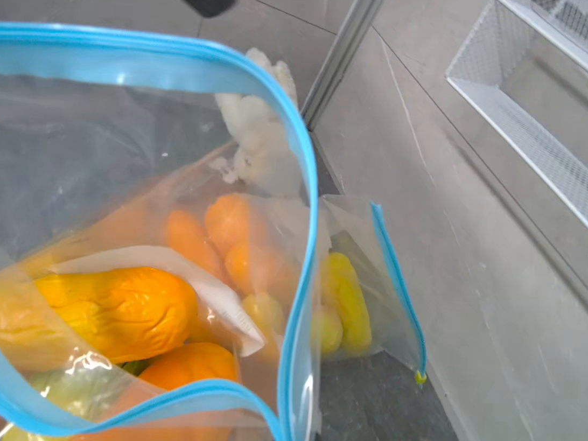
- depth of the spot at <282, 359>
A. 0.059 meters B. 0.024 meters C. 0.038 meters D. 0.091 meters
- D
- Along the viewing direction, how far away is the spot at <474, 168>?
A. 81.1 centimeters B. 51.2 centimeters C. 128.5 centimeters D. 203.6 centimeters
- B
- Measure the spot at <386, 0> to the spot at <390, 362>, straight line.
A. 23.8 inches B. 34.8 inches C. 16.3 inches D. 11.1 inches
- A
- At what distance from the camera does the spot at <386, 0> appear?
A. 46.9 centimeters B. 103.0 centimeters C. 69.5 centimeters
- C
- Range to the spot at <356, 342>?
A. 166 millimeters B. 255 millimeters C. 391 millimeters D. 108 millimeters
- C
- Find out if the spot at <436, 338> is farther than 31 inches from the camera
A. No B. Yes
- A
